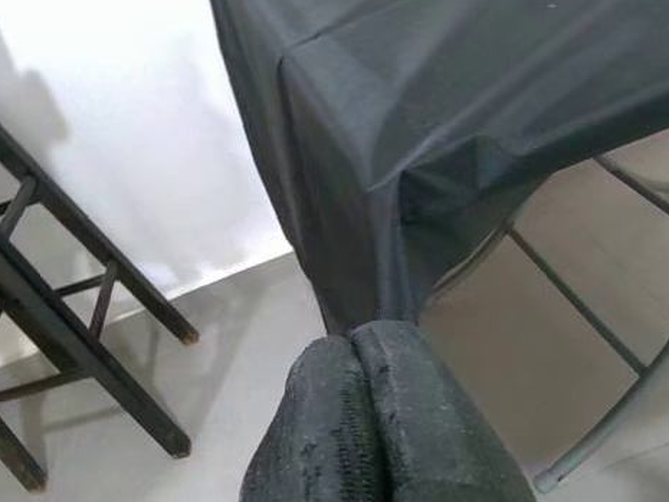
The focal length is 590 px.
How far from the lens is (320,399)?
0.229 ft

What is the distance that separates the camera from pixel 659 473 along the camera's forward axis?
74.7 centimetres

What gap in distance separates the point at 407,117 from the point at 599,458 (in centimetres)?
71.4

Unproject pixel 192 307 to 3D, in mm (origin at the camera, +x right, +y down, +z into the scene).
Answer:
(-298, 117, 1198)

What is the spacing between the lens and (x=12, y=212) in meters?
0.781

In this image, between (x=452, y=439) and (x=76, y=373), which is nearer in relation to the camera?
(x=452, y=439)

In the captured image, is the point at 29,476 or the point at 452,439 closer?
the point at 452,439

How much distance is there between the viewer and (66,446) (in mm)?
1042

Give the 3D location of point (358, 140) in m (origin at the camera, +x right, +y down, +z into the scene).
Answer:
(0.010, -0.046, 0.243)

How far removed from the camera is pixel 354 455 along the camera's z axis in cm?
6.3

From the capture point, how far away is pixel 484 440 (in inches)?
2.54

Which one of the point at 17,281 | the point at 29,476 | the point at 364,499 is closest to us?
the point at 364,499

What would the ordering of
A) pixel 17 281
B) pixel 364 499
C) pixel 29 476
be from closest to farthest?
1. pixel 364 499
2. pixel 17 281
3. pixel 29 476

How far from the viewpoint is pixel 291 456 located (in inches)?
2.52

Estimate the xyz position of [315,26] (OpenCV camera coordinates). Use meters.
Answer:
(-0.011, -0.128, 0.339)

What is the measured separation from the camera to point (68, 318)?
0.793 meters

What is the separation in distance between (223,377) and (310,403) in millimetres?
1035

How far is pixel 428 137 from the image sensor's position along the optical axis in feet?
0.752

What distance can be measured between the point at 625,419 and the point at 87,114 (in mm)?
913

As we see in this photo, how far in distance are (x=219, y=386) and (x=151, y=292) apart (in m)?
0.211

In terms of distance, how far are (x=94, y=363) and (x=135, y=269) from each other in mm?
250

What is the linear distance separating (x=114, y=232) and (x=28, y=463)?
42.8 cm
